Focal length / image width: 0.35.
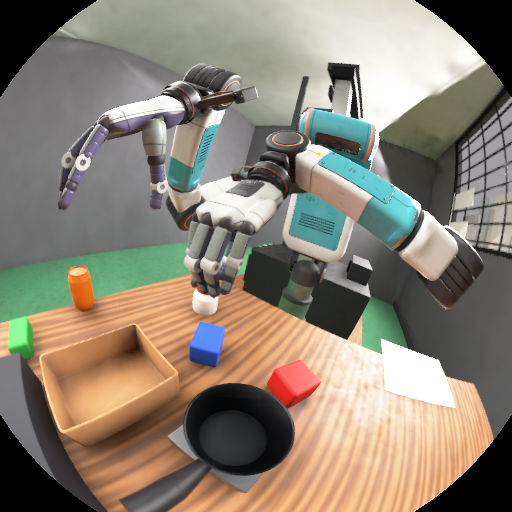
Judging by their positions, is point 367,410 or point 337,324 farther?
point 337,324

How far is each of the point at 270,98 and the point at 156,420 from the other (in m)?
3.668

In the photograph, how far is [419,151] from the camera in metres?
1.958

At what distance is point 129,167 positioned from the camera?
1904 mm

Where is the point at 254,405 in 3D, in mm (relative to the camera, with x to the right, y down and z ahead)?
(-2, 164, 152)

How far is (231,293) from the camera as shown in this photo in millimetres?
528

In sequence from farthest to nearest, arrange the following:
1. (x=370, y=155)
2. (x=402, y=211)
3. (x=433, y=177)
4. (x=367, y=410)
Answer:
(x=433, y=177), (x=370, y=155), (x=367, y=410), (x=402, y=211)

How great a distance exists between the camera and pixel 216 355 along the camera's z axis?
0.829 feet

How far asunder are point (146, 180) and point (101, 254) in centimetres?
128.0

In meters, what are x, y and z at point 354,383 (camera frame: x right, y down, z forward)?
(0.201, 0.260, 0.267)

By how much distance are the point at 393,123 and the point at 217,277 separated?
3.377 m

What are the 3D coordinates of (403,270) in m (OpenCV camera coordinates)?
(2.721, 0.267, 2.566)

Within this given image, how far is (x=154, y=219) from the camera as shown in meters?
2.617

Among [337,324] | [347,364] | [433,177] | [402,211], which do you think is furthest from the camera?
[433,177]

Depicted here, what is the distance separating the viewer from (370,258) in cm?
289.6

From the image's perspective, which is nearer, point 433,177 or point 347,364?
point 347,364

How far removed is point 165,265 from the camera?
223.8 cm

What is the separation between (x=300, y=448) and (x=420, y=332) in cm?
243.1

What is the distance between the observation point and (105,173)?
1635 millimetres

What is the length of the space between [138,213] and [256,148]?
2986mm

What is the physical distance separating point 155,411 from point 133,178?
2819 mm

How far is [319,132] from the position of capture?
0.407 metres
